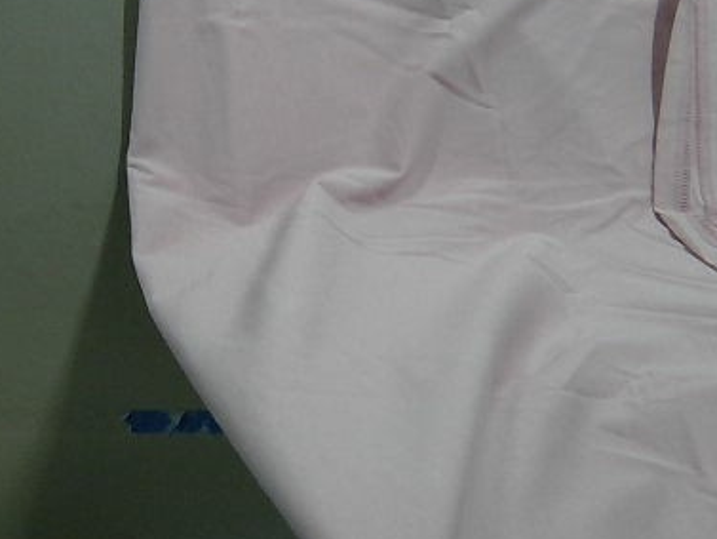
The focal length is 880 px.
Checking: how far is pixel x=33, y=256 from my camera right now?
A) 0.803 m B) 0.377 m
B
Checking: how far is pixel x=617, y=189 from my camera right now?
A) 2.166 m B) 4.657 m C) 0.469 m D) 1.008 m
C
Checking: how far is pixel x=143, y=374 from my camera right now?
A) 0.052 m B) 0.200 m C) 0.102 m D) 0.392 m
D
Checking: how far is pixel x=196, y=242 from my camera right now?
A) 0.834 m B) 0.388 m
B
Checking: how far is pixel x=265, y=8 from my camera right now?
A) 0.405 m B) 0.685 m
A
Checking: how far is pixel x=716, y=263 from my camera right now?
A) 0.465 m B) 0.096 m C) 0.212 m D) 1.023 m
A
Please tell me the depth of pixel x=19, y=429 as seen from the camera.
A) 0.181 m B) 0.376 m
B
